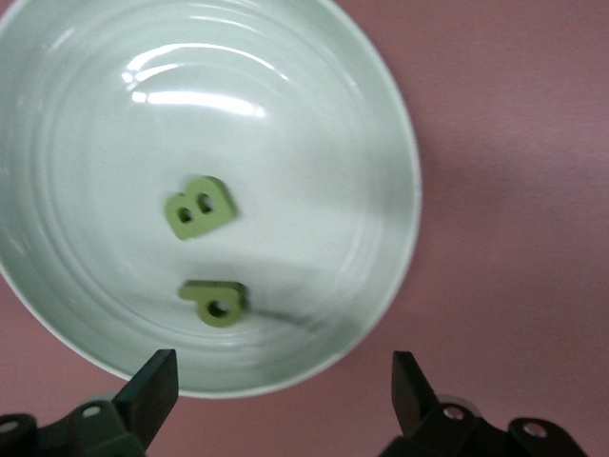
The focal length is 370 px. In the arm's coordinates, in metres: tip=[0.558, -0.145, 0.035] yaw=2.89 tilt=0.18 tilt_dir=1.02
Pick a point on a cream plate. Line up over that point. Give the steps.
Cream plate: at (131, 99)
Spot straight below the gripper: (290, 340)
Error right in the image ≈ -0.071 m
Error up in the image ≈ 0.120 m
Image right, in the arm's axes = (cos(yaw), sin(yaw)) = (cos(2.89), sin(2.89)) = (-0.969, 0.249)
Image up, in the arm's axes = (-sin(yaw), cos(yaw)) = (-0.249, -0.969)
Move = error right × image right + error up × image up = -0.071 × (-0.969, 0.249) + 0.120 × (-0.249, -0.969) = (0.039, -0.134) m
Goal = tip + move = (0.558, -0.145) + (0.039, -0.134) = (0.597, -0.279) m
Length of the move = √(0.039² + (-0.134)²) = 0.140 m
Already lined up (within 0.02 m)? 0.140 ≥ 0.02, so no
